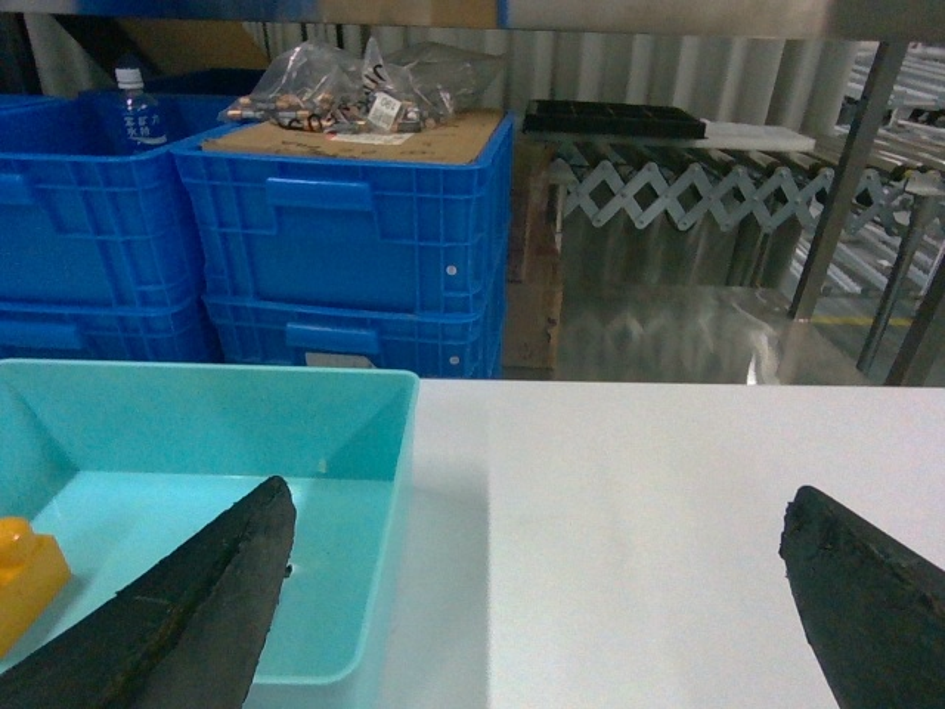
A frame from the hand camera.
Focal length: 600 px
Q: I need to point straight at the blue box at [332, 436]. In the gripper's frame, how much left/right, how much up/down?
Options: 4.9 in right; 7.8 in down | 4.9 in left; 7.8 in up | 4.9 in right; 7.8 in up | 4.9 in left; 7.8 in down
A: 4.9 in left; 7.8 in down
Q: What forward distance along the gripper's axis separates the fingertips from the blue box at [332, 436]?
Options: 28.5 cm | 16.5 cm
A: 28.5 cm
